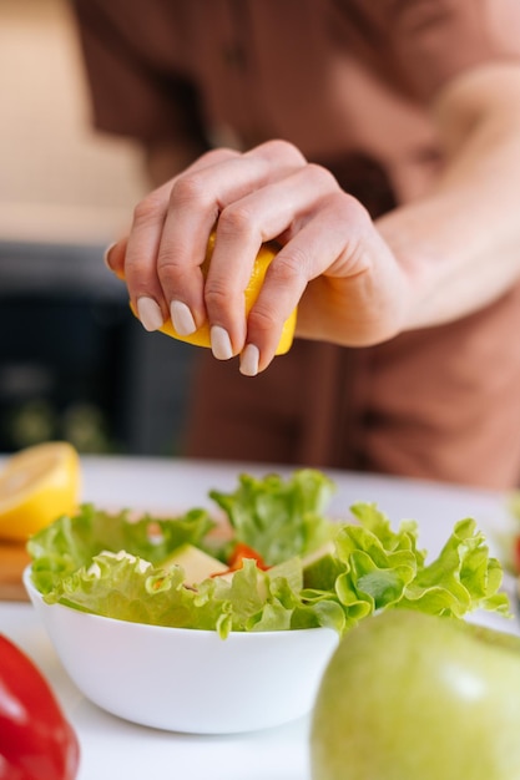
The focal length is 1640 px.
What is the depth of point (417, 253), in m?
1.044
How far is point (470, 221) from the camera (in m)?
1.077
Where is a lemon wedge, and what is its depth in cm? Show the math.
Pixel: (248, 300)
Opposite edges: (168, 335), (278, 249)
Size in the image = sqrt((278 - 168)^2 + (335 - 249)^2) = 140 px
Actual size: about 7.3 cm
Depth = focal length * actual size / size in the image = 1640 * 7.3 / 140 = 85.5 cm
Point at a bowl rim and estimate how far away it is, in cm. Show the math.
Pixel: (171, 628)
Opposite edges: (29, 596), (336, 633)
Size in the image = sqrt((336 - 29)^2 + (633 - 596)^2) = 309 px
Actual size: about 14.3 cm
Depth = focal length * actual size / size in the image = 1640 * 14.3 / 309 = 75.9 cm
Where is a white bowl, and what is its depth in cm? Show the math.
Pixel: (188, 669)
Opposite edges: (56, 652), (316, 689)
Size in the image = sqrt((316 - 56)^2 + (689 - 652)^2) = 263 px
Actual size: about 12.4 cm
Depth = focal length * actual size / size in the image = 1640 * 12.4 / 263 = 77.3 cm
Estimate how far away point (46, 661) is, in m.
0.896
